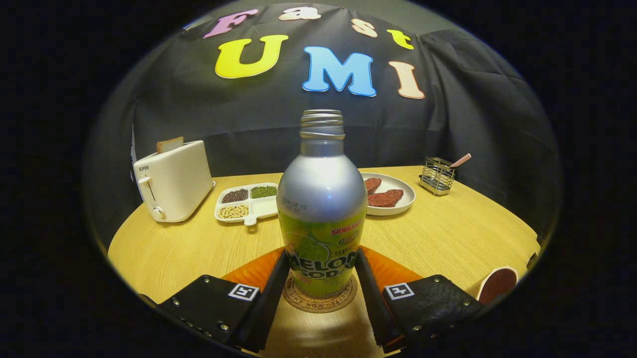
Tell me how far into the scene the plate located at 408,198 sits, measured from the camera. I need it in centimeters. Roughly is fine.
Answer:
Approx. 32 cm
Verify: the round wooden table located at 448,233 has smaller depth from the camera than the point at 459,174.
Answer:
Yes
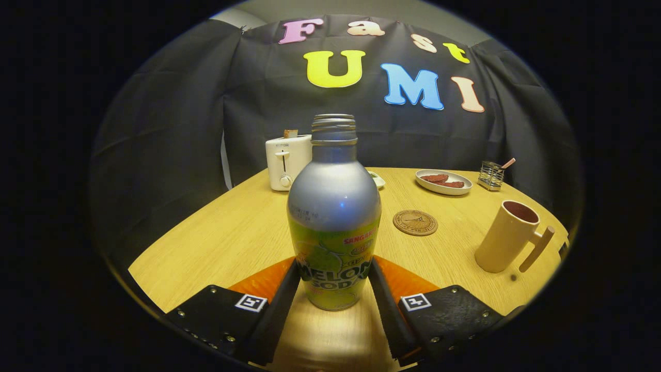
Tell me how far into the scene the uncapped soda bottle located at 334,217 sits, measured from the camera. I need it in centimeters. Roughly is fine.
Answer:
Approx. 8 cm
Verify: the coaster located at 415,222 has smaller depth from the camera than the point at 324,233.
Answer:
No
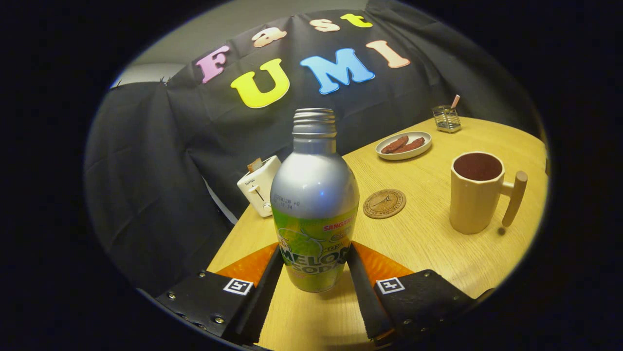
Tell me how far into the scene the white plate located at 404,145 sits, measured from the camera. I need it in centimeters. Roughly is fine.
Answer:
Approx. 47 cm
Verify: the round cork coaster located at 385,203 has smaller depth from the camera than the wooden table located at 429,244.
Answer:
No
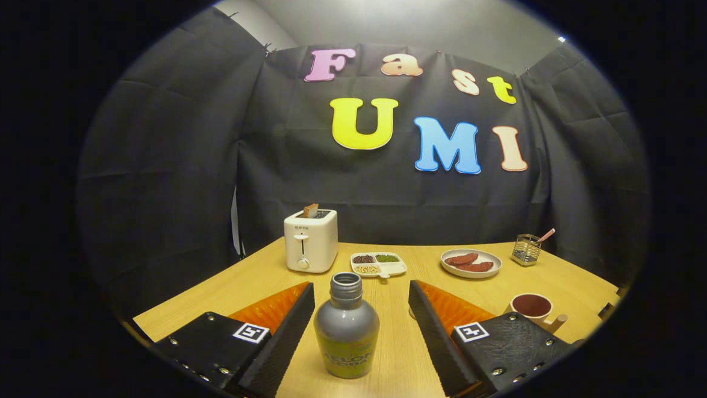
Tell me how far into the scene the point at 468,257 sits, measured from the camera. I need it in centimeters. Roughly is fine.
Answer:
Approx. 49 cm
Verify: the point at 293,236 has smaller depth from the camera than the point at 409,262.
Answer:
Yes
